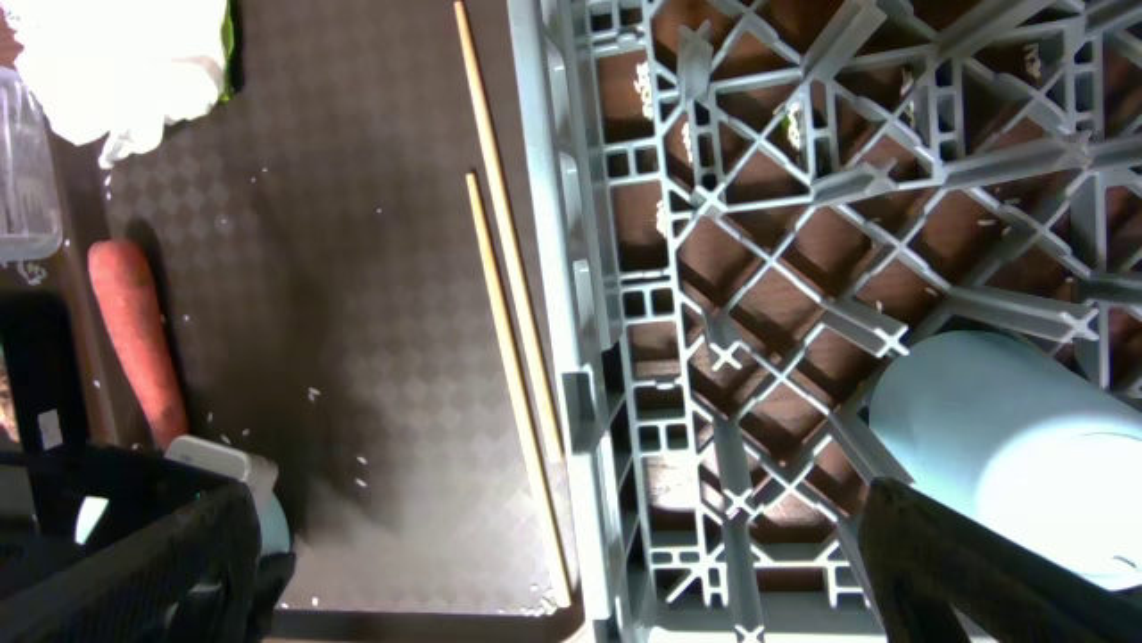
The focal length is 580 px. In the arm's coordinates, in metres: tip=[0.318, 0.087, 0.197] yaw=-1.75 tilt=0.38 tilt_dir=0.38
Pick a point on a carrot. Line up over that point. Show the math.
Carrot: pixel (116, 267)
Where the gripper would land: (649, 345)
Gap right in the image ≈ -0.300 m
Gap up in the image ≈ 0.036 m
Image right, in the arm's axes = (cos(yaw), sin(yaw)) = (cos(-1.75), sin(-1.75)) = (-0.178, -0.984)
Image up, in the arm's axes = (-sin(yaw), cos(yaw)) = (0.984, -0.178)
Move = gap right × image right + gap up × image up = -0.300 × (-0.178, -0.984) + 0.036 × (0.984, -0.178) = (0.089, 0.289) m
Goal = tip + move = (0.318, 0.087) + (0.089, 0.289) = (0.407, 0.376) m
Distance to move = √(0.089² + 0.289²) = 0.302 m
Lined up before the move (within 0.02 m)? 0.302 ≥ 0.02, so no
